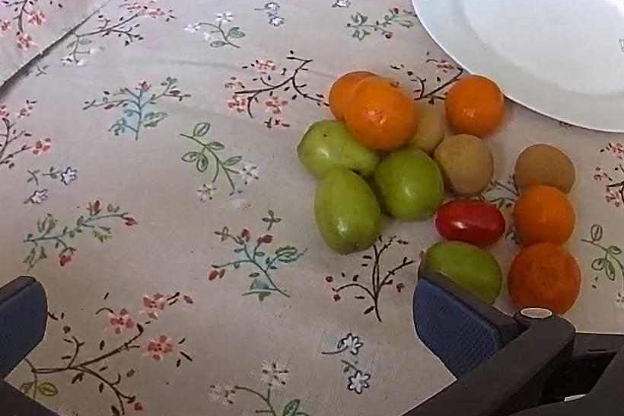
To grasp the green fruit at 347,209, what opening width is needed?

Around 27 mm, I'd say.

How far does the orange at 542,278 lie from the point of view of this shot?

196 mm from the camera.

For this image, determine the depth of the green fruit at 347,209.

228 mm, roughly.

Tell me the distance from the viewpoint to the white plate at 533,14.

It's 332 mm away.

